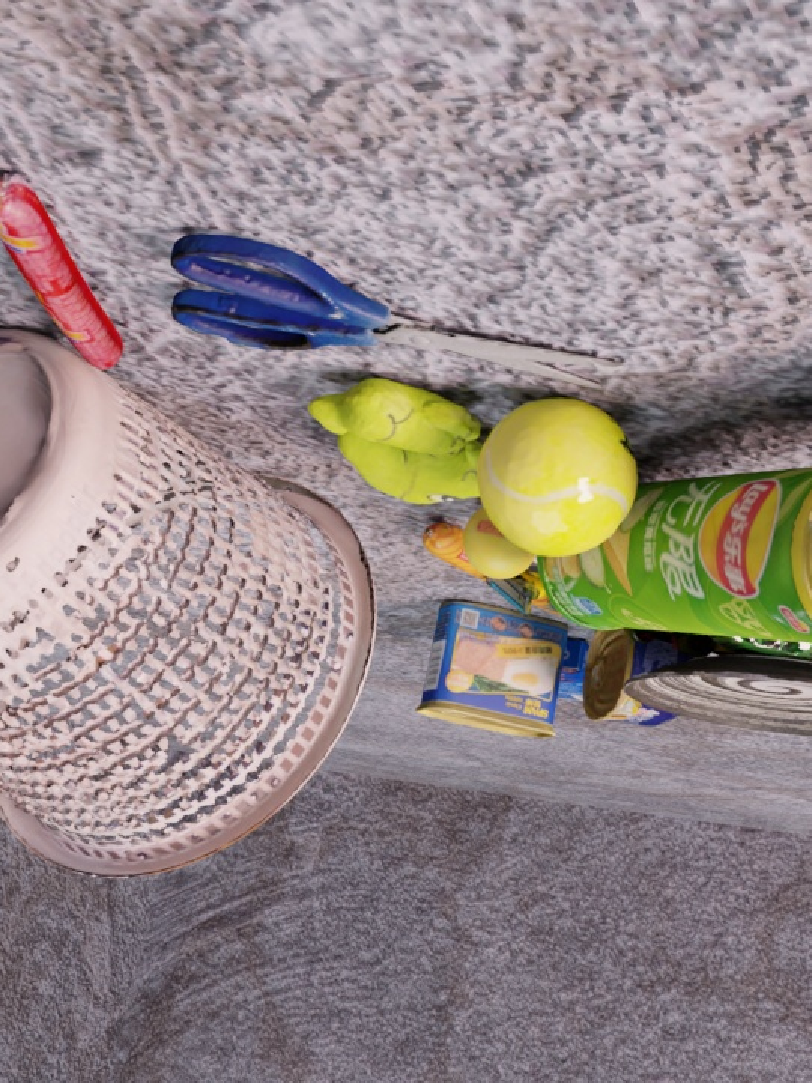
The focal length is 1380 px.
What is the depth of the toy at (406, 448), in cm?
60.9
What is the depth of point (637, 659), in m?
0.93
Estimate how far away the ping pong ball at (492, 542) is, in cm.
73.1
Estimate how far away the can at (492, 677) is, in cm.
102.2
